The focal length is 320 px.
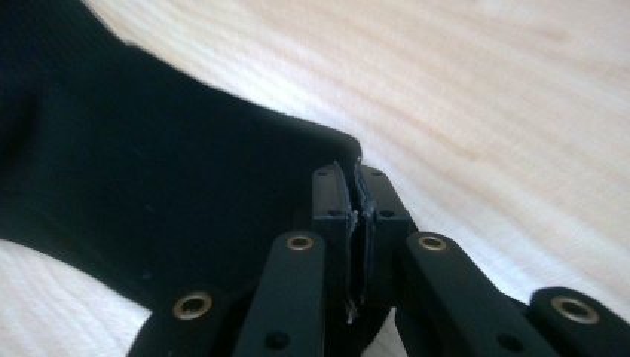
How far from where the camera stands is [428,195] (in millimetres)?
130

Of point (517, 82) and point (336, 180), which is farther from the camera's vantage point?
point (517, 82)

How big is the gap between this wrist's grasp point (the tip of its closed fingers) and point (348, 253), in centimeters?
3.6

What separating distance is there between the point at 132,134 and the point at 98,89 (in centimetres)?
3.6

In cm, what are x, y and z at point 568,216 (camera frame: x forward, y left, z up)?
(12.6, -10.0, -1.5)

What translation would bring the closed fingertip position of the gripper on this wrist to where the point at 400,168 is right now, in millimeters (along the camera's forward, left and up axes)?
(23, -27, 10)

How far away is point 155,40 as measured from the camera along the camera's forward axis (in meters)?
0.166

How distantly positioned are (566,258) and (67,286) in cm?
18.1

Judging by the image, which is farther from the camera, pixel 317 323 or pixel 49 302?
pixel 49 302

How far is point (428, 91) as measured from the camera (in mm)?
153

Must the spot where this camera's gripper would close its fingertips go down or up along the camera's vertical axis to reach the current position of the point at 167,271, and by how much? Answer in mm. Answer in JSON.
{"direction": "down", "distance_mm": 21}

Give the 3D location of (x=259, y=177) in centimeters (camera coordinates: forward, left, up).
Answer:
(11.5, 2.0, 0.0)

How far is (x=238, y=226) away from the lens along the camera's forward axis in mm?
102

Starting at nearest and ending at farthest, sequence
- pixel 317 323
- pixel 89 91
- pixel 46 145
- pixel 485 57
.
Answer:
pixel 317 323, pixel 46 145, pixel 89 91, pixel 485 57

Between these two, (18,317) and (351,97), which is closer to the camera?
(18,317)

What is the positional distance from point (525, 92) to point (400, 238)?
124mm

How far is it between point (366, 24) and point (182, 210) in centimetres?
13.5

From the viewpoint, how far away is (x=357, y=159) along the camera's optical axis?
125mm

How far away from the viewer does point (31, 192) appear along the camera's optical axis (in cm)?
10.5

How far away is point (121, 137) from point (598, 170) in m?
0.195

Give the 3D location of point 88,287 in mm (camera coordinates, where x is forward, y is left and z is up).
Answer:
(108, 76, -37)

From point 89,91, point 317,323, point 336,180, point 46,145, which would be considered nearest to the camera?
point 317,323

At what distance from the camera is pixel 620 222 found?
0.412ft

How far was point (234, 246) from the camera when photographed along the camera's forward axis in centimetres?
9.8

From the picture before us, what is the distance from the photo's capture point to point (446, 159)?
5.39 inches

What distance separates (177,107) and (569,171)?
16.8 cm

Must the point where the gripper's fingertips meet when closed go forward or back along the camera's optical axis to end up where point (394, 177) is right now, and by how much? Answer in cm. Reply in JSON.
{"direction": "forward", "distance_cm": 2.1}
